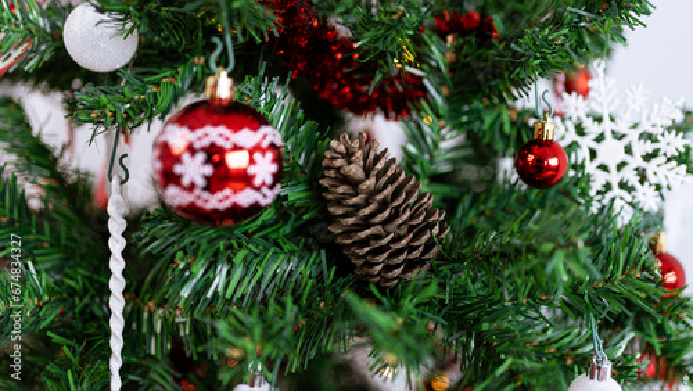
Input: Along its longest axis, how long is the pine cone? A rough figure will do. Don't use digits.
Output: Three inches
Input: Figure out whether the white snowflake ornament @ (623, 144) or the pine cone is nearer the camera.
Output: The pine cone
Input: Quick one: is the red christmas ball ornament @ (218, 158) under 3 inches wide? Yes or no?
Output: Yes
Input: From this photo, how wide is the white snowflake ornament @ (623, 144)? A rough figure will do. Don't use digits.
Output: Four inches
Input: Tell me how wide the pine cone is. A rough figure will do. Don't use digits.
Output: Two inches
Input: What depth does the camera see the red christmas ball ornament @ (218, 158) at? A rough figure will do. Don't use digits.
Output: Twelve inches
